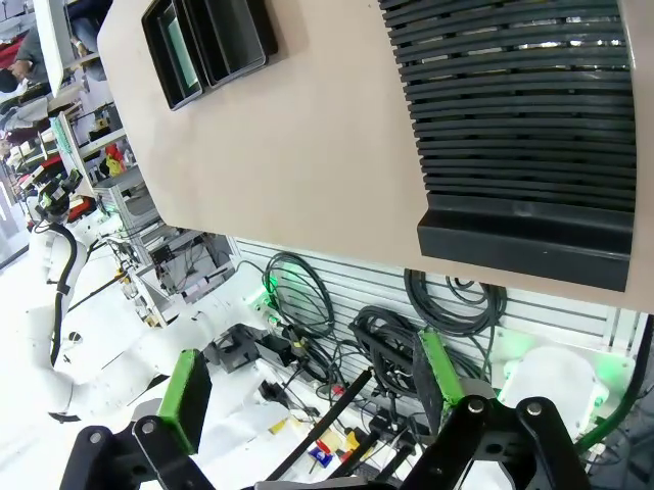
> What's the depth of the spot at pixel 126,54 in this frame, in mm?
650 millimetres.
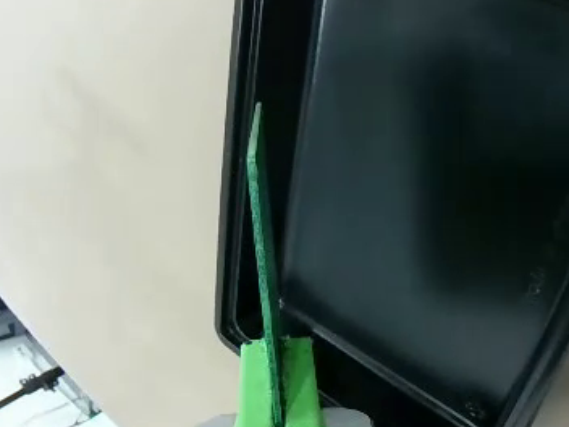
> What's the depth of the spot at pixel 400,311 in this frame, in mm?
217 millimetres.
